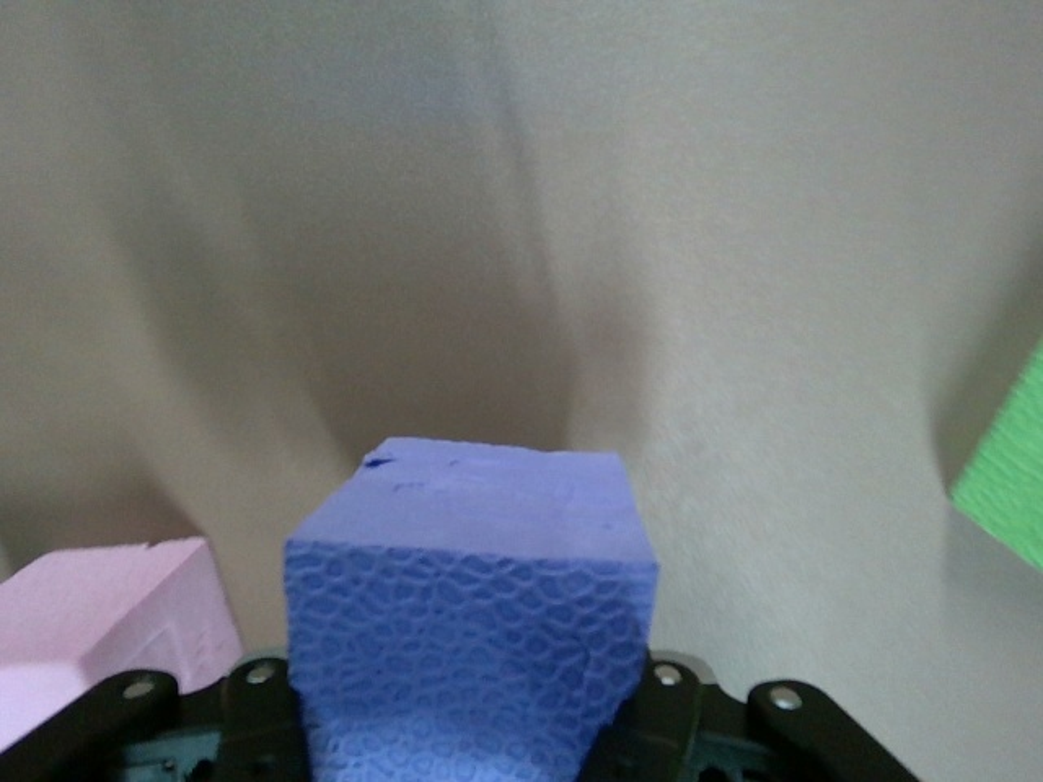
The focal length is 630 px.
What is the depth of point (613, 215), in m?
0.171
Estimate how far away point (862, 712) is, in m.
0.210
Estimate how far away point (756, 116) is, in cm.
16.2
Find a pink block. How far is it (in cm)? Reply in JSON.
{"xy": [88, 615], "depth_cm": 17.1}
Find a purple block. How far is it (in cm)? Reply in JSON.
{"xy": [473, 582], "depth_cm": 10.2}
